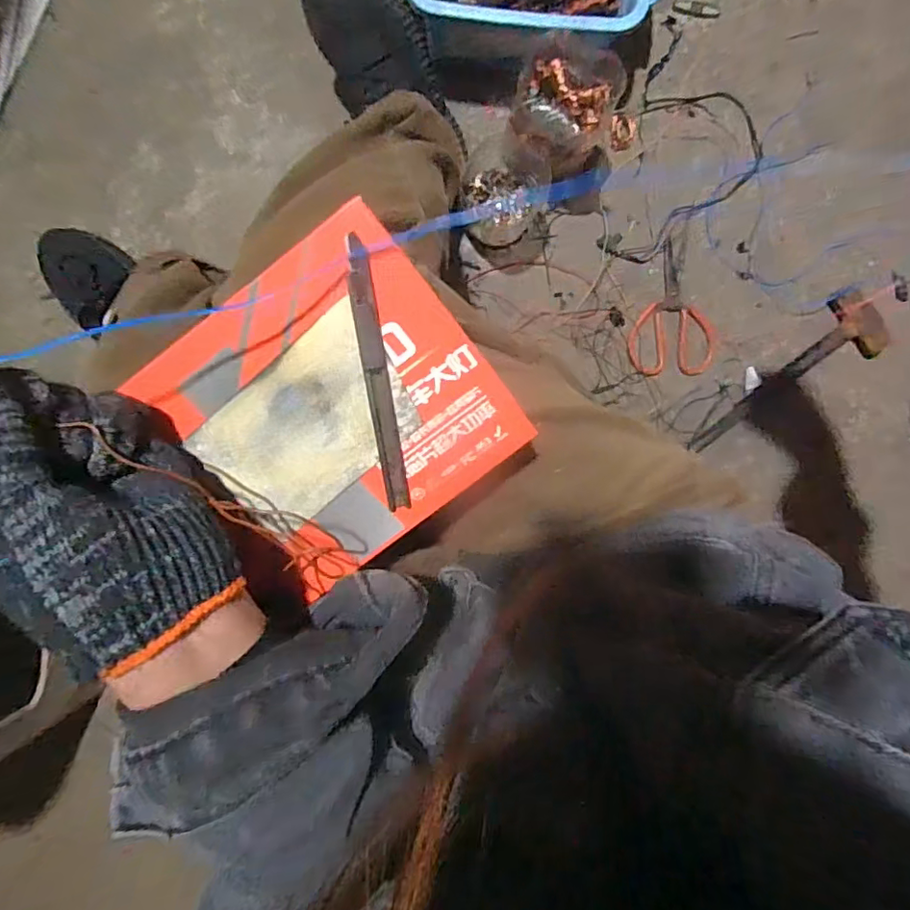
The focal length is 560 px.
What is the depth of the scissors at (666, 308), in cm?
79.4
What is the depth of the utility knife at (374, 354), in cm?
28.0
